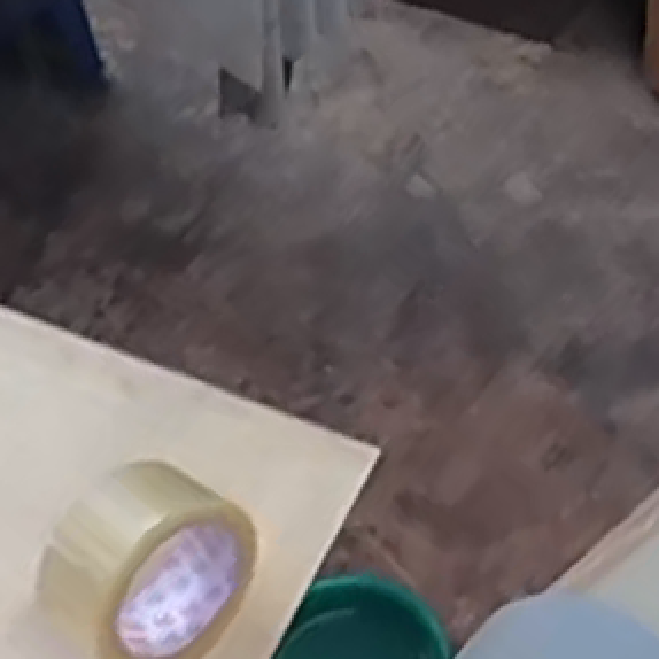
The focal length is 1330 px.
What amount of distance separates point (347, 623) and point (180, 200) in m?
0.686

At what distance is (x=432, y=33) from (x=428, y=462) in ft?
2.495

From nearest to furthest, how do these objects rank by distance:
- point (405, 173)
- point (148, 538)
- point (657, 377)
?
point (148, 538) < point (657, 377) < point (405, 173)

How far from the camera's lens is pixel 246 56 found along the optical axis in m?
1.232

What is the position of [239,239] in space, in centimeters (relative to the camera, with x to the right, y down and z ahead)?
(-10.4, -10.6, 159.3)

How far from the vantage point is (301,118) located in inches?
68.80

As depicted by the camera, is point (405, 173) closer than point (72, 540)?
No

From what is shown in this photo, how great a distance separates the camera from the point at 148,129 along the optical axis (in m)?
1.669

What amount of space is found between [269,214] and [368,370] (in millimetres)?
286

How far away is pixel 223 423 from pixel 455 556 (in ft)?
1.667

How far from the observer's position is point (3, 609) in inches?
30.04

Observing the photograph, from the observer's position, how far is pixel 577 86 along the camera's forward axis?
1.800m

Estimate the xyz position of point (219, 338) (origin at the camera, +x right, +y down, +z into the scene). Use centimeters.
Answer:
(-12.4, 1.0, 154.4)

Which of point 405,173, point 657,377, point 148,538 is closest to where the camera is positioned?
point 148,538

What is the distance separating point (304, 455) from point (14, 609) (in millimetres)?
194

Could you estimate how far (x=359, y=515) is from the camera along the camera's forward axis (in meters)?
1.329

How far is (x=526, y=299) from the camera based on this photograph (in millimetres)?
1544

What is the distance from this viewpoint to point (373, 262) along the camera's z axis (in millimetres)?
1569

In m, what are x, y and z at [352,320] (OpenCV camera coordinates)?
(0.028, -0.011, 1.570)

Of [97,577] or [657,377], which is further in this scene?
[657,377]

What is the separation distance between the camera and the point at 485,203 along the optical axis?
168.3cm

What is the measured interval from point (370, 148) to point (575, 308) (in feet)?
1.201

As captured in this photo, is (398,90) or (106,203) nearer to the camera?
(106,203)
